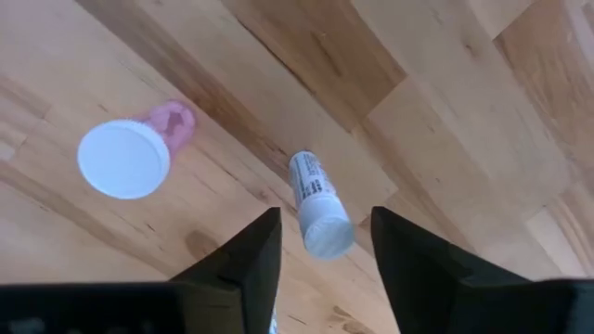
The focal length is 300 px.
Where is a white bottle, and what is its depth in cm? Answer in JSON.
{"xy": [325, 222], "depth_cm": 10.3}
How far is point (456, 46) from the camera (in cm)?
16.0
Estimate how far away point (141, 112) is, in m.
0.15
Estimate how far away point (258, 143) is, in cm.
16.4
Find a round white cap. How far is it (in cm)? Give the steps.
Location: (124, 161)
Edges: (123, 120), (123, 199)
Size in pixels = 199 − 120 = 79 px
Physical size ≈ 2.6 cm
Depth = focal length × physical size / size in pixels = 300 × 2.6 / 79 = 9.9 cm
